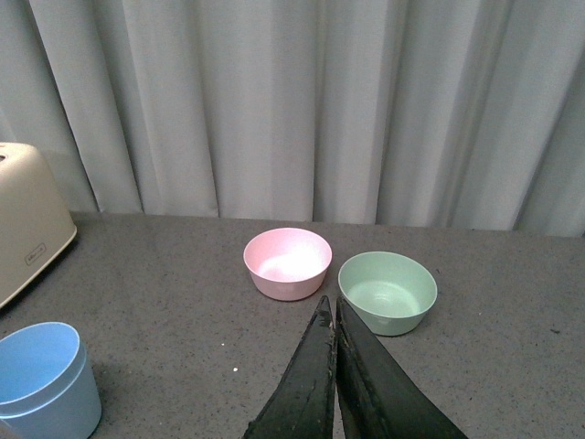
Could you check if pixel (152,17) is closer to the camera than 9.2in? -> No
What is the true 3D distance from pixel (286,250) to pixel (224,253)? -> 3.9in
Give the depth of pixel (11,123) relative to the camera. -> 22.1in
